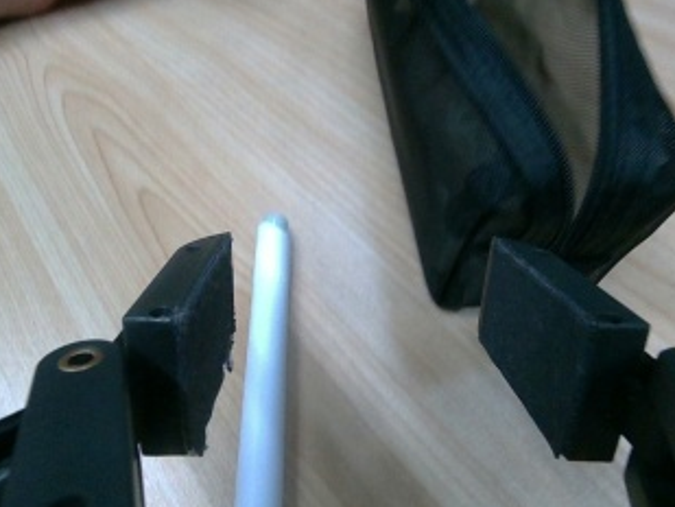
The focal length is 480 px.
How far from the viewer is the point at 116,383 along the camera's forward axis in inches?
2.42

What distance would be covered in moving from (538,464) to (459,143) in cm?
9.3

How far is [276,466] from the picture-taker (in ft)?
0.423

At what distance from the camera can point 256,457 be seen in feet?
0.420

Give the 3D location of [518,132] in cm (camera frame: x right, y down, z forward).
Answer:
(4.4, -3.0, 11.9)

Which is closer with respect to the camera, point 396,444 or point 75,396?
point 75,396

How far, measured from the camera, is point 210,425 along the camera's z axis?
0.141 metres

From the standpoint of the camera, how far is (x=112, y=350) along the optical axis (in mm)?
68

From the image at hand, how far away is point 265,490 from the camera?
12.4 centimetres

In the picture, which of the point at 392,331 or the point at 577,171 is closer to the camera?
the point at 577,171

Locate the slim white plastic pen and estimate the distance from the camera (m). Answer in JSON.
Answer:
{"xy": [265, 372], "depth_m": 0.144}

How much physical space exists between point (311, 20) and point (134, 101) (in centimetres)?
11.4

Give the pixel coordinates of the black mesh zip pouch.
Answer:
[505, 130]

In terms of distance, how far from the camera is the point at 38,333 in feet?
0.515

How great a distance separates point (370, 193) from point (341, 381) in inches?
3.18

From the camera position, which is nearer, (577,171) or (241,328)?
(577,171)

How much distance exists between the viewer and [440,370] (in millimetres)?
153

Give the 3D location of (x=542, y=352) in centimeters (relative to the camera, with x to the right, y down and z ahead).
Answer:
(3.5, 1.7, 8.3)

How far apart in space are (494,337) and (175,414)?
0.209 ft
